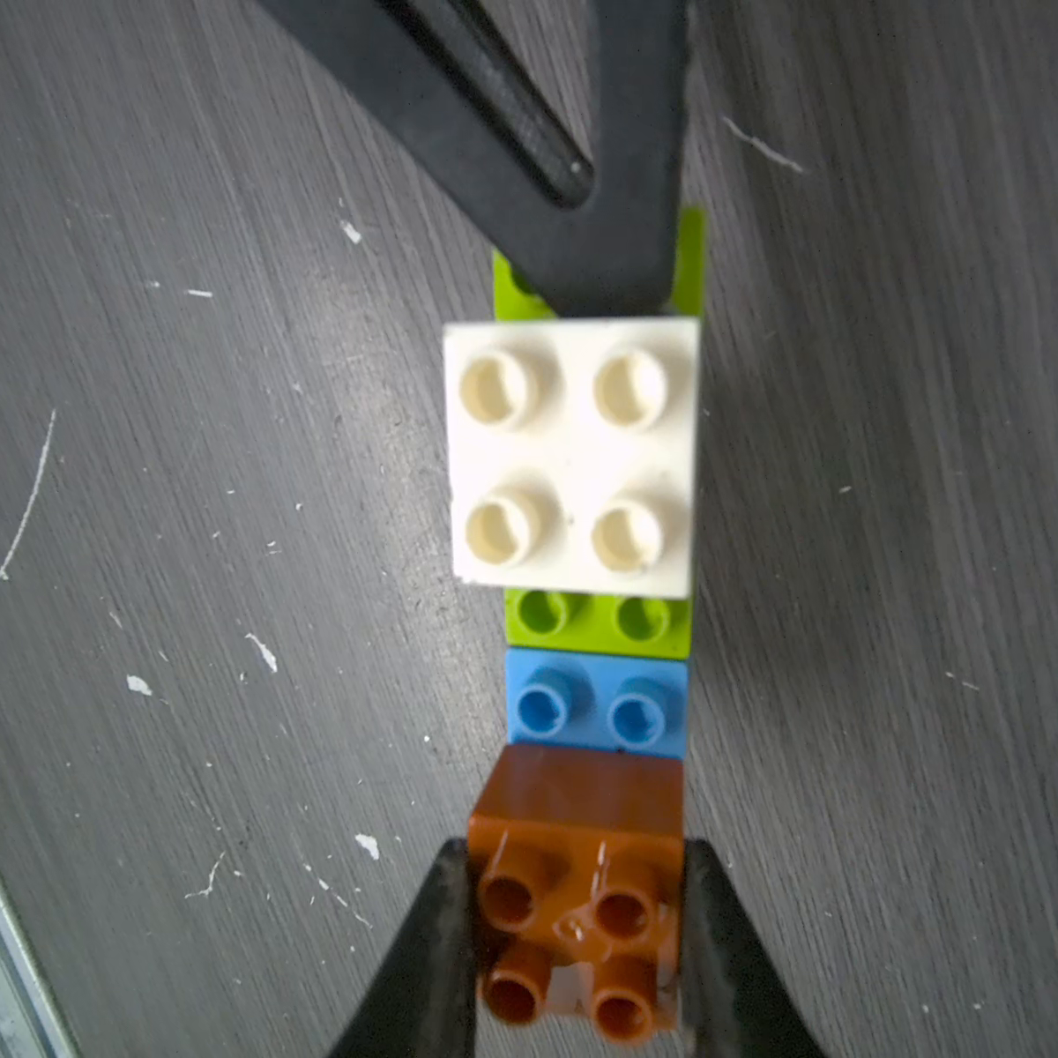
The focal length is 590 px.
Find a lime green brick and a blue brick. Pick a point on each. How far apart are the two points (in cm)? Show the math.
Lime green brick: at (624, 626), depth ≈ 9.1 cm
Blue brick: at (577, 699), depth ≈ 9.7 cm
Gap across the image ≈ 1.4 cm
Depth gap = 9.7 - 9.1 = 0.6 cm
Total distance = √(gap across the image² + depth gap²) = √(1.4² + 0.6²) = 1.5 cm
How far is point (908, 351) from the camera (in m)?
0.146
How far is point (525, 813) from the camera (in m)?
0.086
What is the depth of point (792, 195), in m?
0.145
